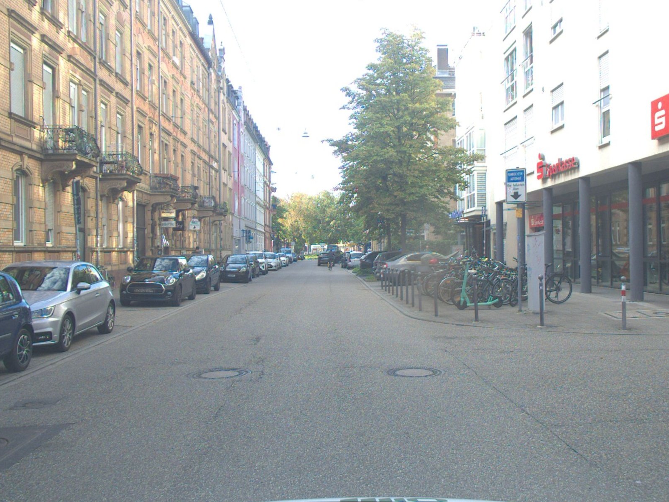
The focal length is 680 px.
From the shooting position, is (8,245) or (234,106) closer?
(8,245)

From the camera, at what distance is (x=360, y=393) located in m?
7.14

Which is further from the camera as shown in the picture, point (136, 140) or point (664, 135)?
point (136, 140)

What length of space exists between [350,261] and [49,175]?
1669 inches

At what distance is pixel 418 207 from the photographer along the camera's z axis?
116ft

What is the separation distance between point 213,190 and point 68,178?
32.6 metres

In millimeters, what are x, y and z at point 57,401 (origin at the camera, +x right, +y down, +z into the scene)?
(-2983, 1551, 7413)

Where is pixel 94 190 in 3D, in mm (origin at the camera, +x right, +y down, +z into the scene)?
(-9361, -2227, 26689)

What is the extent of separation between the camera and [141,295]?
19680mm

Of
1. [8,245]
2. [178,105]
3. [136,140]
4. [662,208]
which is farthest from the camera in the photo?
[178,105]

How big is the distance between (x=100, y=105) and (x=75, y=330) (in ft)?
60.3

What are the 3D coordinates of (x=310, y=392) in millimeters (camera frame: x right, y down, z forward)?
(-248, 1430, 7182)

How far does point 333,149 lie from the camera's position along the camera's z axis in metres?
38.2

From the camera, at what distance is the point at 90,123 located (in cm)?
2654

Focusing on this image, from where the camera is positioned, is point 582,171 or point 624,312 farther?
point 582,171

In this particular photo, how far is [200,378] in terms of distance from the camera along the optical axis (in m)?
8.25

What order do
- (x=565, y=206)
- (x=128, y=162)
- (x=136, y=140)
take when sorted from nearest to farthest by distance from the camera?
(x=128, y=162) → (x=565, y=206) → (x=136, y=140)

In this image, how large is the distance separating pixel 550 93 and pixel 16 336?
58.7 feet

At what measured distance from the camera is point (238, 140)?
72265 mm

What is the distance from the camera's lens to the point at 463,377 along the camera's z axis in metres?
7.87

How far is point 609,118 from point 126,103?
21.8 metres

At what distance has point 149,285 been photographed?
19766mm

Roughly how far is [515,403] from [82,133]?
19500 millimetres
